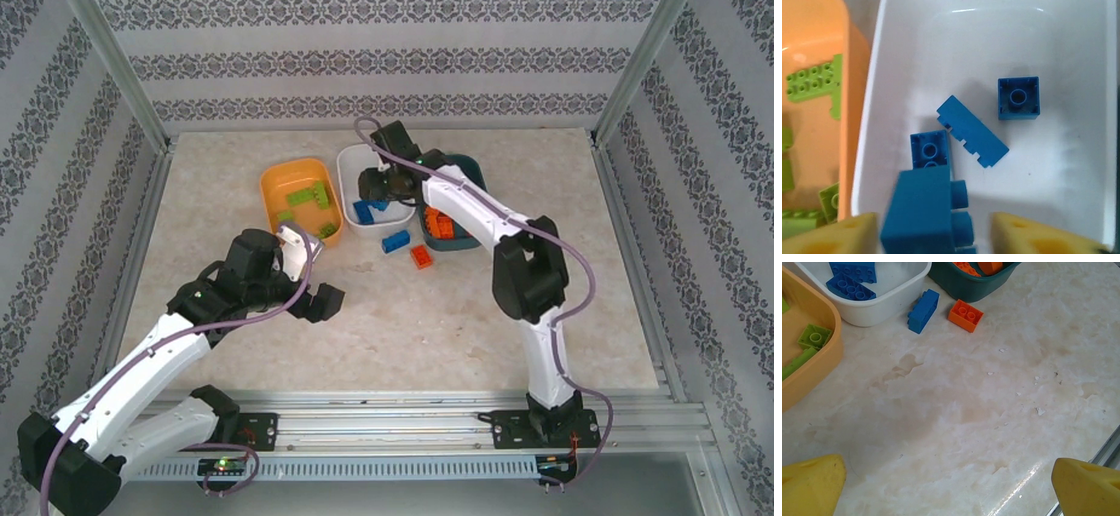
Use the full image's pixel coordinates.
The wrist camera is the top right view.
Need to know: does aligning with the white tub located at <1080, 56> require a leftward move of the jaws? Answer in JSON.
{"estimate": false}
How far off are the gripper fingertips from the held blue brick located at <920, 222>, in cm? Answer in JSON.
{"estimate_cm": 1.5}
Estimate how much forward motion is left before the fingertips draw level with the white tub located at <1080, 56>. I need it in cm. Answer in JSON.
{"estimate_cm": 11.8}
